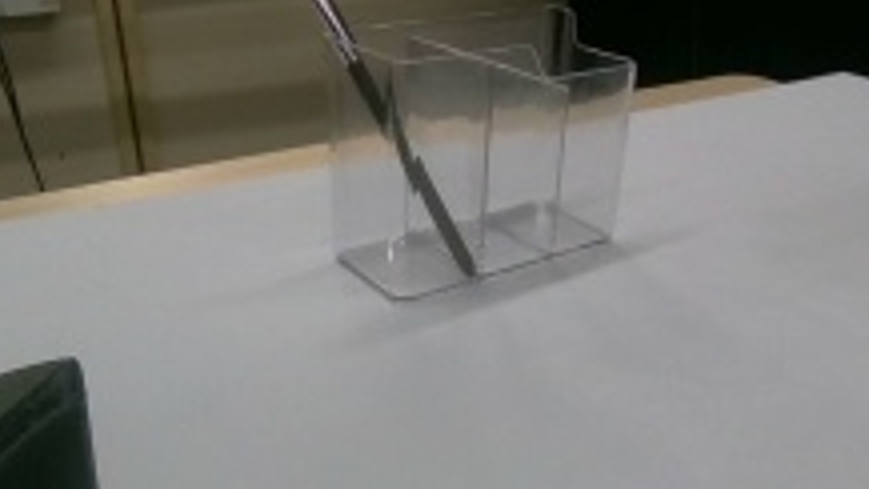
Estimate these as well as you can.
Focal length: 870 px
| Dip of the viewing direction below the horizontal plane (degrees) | 24 |
